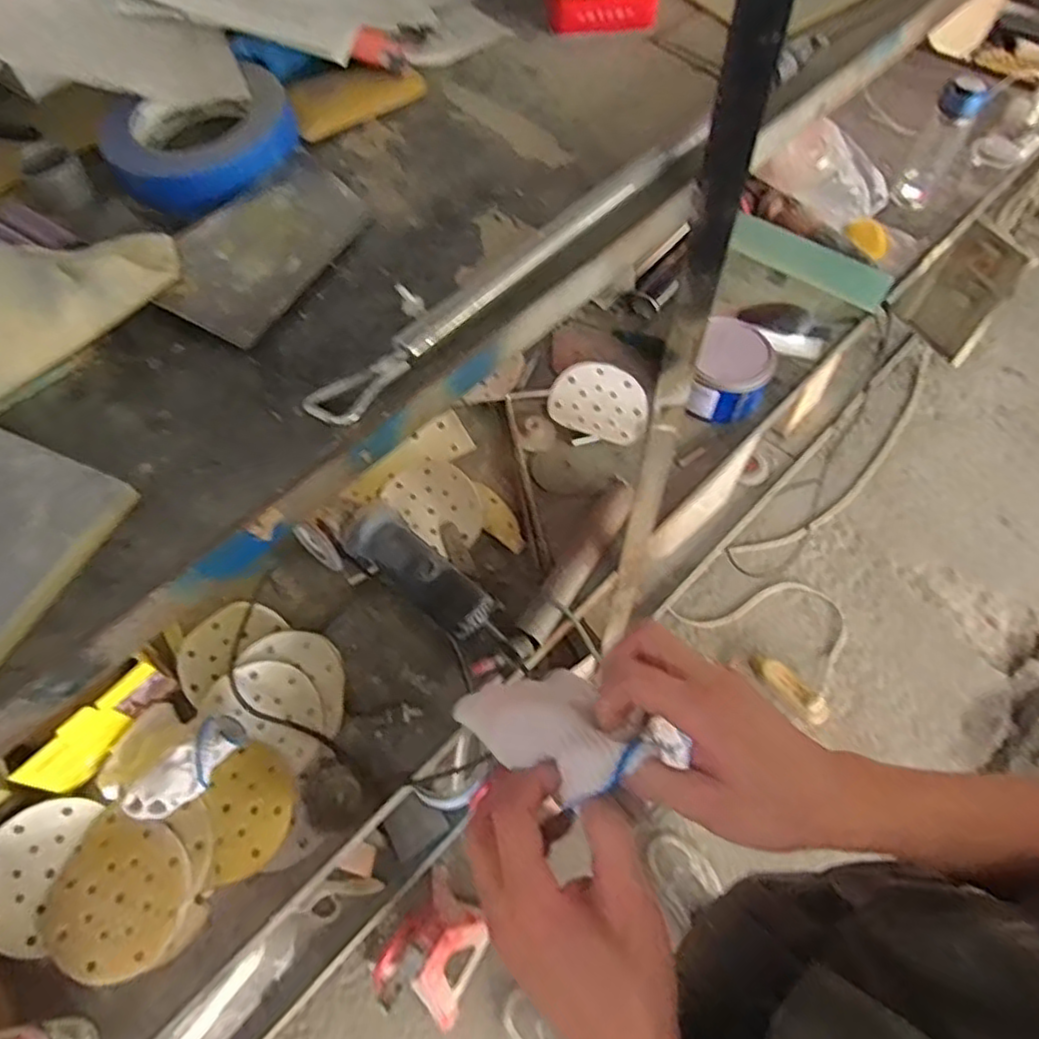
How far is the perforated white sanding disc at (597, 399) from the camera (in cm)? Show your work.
Edges: (545, 404), (649, 404)
Real span ≈ 15.4 cm
Apparent span = 649 - 545 = 104 px
Focal length ≈ 670 px
Depth = focal length * real span / apparent span = 670 * 15.4 / 104 = 99.2 cm
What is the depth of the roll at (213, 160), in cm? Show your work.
Edges: (111, 172), (294, 113)
Real span ≈ 12.3 cm
Apparent span = sqrt((294 - 111)^2 + (172 - 113)^2) = 192 px
Depth = focal length * real span / apparent span = 670 * 12.3 / 192 = 42.9 cm
